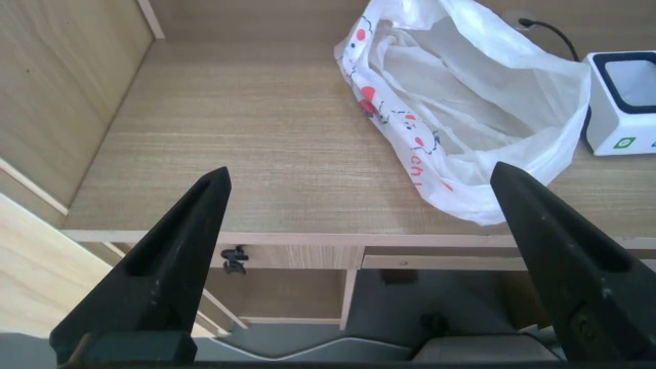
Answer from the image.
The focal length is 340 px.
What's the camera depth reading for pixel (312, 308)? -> 86.0 cm.
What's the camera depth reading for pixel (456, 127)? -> 41.2 cm.
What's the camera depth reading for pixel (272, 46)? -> 49.2 cm.
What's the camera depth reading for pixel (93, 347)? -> 6.1 cm.
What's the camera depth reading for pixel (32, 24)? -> 30.7 cm.
